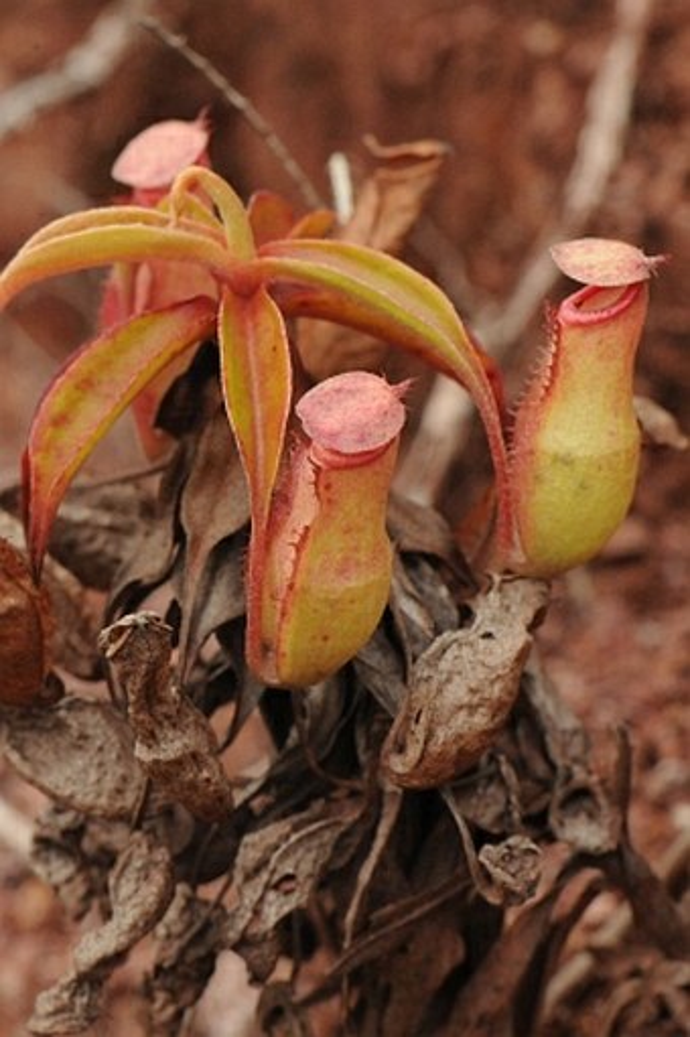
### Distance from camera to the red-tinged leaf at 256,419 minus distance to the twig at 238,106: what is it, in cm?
-14.0

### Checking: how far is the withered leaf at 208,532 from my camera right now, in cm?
71.3

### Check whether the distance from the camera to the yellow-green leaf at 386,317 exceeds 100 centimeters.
Nope.

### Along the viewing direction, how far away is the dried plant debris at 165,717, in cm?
68.8

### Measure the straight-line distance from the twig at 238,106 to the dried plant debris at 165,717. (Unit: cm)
22.0

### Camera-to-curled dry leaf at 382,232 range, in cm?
78.6

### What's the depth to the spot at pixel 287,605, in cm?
67.9

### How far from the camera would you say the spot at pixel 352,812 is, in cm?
73.3

